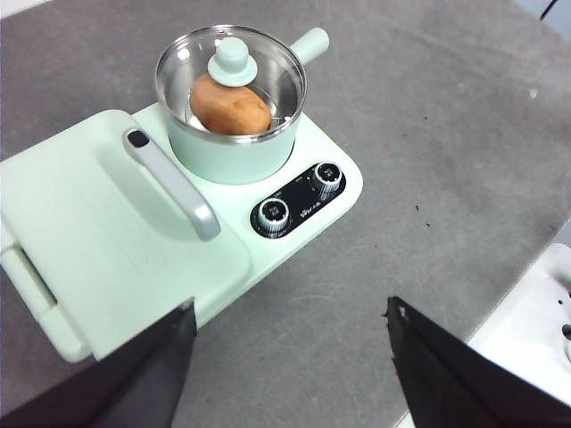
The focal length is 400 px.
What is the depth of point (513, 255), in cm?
54.2
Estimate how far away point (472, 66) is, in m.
0.70
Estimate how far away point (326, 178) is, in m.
0.47
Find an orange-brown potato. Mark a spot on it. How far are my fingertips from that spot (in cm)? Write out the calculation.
Where the fingertips would meet: pixel (295, 311), depth ~ 12.3 cm
Orange-brown potato: pixel (227, 111), depth ~ 42.1 cm
Ahead = object depth - fingertip depth = 42.1 - 12.3 = 29.8 cm
Right of the fingertips ~ -6.9 cm
Down from the fingertips ~ -13.7 cm
Total distance = sqrt(ahead**2 + right**2 + down**2) = sqrt(29.8**2 + (-6.9)**2 + (-13.7)**2) = 33.5 cm
